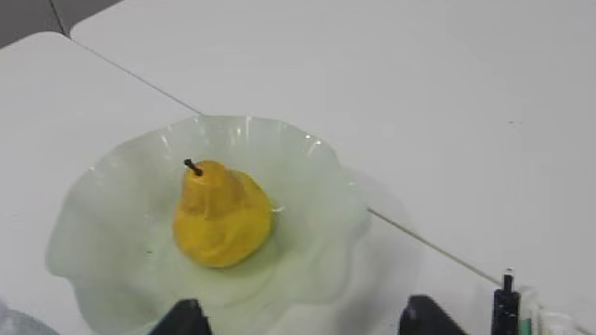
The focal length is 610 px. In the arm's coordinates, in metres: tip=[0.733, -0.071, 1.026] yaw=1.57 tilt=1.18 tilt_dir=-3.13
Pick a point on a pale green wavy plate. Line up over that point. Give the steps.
Pale green wavy plate: pixel (81, 250)
Going straight down, the gripper lands: below the image
Offset right in the image ≈ -0.155 m
Offset up in the image ≈ 0.204 m
Image right, in the arm's axes = (cos(yaw), sin(yaw)) = (cos(1.57), sin(1.57)) = (0.001, 1.000)
Image up, in the arm's axes = (-sin(yaw), cos(yaw)) = (-1.000, 0.001)
Move = offset right * image right + offset up * image up = -0.155 * (0.001, 1.000) + 0.204 * (-1.000, 0.001) = (-0.204, -0.155) m
Goal = tip + move = (0.733, -0.071) + (-0.204, -0.155) = (0.529, -0.226) m
Distance to move = sqrt((-0.204)^2 + (-0.155)^2) = 0.256 m
Lined up before moving (within 0.02 m)? 0.256 >= 0.02, so no
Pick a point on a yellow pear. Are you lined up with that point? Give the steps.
Yellow pear: pixel (222, 215)
Going straight down, the gripper lands: below the image
Offset right in the image ≈ -0.052 m
Offset up in the image ≈ 0.212 m
Image right, in the arm's axes = (cos(yaw), sin(yaw)) = (cos(1.57), sin(1.57)) = (0.001, 1.000)
Image up, in the arm's axes = (-sin(yaw), cos(yaw)) = (-1.000, 0.001)
Move = offset right * image right + offset up * image up = -0.052 * (0.001, 1.000) + 0.212 * (-1.000, 0.001) = (-0.212, -0.052) m
Goal = tip + move = (0.733, -0.071) + (-0.212, -0.052) = (0.521, -0.123) m
Distance to move = sqrt((-0.212)^2 + (-0.052)^2) = 0.218 m
Lined up (within 0.02 m)? 0.218 >= 0.02, so no
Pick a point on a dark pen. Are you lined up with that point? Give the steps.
Dark pen: pixel (504, 315)
Going straight down, the gripper lands: below the image
Offset right in the image ≈ 0.094 m
Offset up in the image ≈ 0.082 m
Image right, in the arm's axes = (cos(yaw), sin(yaw)) = (cos(1.57), sin(1.57)) = (0.001, 1.000)
Image up, in the arm's axes = (-sin(yaw), cos(yaw)) = (-1.000, 0.001)
Move = offset right * image right + offset up * image up = 0.094 * (0.001, 1.000) + 0.082 * (-1.000, 0.001) = (-0.082, 0.094) m
Goal = tip + move = (0.733, -0.071) + (-0.082, 0.094) = (0.651, 0.023) m
Distance to move = sqrt((-0.082)^2 + 0.094^2) = 0.125 m
Lined up (within 0.02 m)? 0.125 >= 0.02, so no
